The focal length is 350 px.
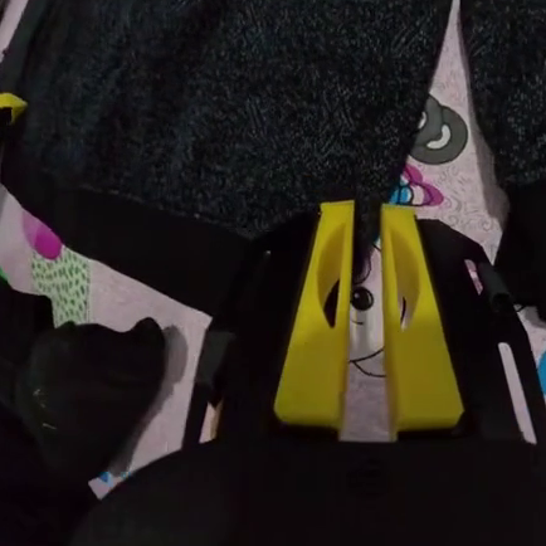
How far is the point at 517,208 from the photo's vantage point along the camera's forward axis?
5.60 inches

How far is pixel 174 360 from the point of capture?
11.81 inches

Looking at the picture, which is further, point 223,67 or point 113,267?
point 113,267

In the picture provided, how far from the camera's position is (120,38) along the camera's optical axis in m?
0.28

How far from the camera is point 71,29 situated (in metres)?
0.33

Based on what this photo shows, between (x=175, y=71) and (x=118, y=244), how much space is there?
0.14 metres

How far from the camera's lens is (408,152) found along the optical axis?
0.594 feet

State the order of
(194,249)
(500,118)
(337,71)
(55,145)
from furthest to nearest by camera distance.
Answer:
(55,145)
(194,249)
(337,71)
(500,118)

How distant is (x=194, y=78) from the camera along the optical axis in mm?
241

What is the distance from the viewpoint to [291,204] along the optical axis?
0.697 feet

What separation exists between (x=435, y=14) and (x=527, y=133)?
0.10m

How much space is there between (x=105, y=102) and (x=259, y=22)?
0.16 meters

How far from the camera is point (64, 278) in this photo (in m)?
0.36

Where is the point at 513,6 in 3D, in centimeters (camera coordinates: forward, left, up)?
(12.9, -12.8, 14.7)

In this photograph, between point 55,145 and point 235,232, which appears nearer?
point 235,232

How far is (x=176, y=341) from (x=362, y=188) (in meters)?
0.20

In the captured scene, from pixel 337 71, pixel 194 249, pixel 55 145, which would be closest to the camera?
pixel 337 71

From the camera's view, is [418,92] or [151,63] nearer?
[418,92]

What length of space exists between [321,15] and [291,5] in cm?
2.7

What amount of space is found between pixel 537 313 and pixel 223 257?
0.19 metres

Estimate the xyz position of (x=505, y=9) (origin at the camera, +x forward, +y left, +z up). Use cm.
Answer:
(13.3, -12.4, 14.7)

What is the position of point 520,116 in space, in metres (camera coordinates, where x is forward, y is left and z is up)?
(0.129, -0.115, 0.072)

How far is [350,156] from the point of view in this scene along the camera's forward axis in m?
0.19
